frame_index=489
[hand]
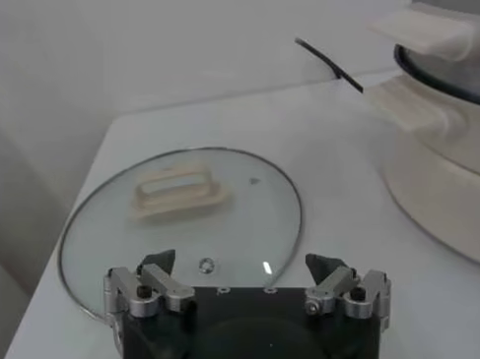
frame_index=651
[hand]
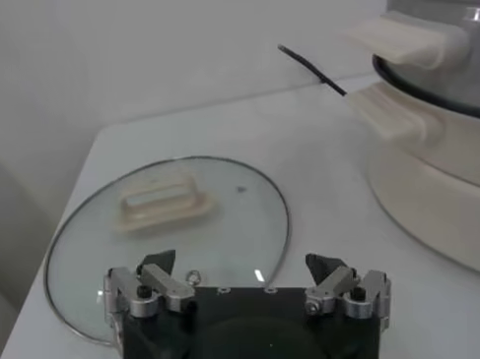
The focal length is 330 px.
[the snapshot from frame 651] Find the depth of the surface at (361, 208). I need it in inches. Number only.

14.7

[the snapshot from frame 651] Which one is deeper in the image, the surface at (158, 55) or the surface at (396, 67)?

surface at (158, 55)

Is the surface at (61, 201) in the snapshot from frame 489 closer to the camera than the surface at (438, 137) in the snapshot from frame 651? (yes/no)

no

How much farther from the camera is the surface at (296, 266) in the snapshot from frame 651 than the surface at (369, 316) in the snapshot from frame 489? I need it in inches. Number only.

6.7

